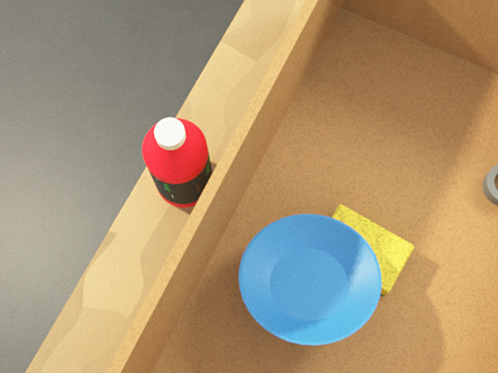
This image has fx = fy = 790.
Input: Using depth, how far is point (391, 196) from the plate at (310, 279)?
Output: 15.4 cm
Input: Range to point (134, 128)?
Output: 180.4 cm
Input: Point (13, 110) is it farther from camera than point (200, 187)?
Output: Yes
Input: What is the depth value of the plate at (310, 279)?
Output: 86.3 cm
